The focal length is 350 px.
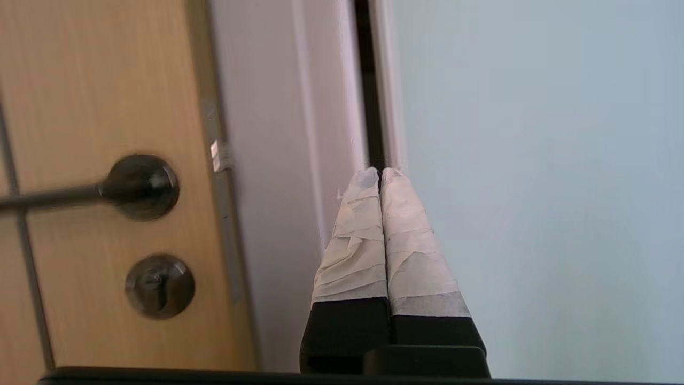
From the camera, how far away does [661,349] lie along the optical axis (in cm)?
44.2

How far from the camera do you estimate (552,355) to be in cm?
45.6

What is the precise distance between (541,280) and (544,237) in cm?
5.5

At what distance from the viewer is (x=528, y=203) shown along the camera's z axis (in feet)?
1.396

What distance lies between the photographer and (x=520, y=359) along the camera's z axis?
458 mm

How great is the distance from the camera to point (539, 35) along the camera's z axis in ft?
1.206

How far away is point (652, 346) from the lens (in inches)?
17.32

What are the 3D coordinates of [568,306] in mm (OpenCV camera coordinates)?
(284, 135, 434)

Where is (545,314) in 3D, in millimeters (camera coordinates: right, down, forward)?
(257, 147, 438)

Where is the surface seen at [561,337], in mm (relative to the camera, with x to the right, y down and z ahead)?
(282, 179, 445)

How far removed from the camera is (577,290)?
43.0 centimetres

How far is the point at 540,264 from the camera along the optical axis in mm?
429

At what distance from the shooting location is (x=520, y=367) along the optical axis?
463mm
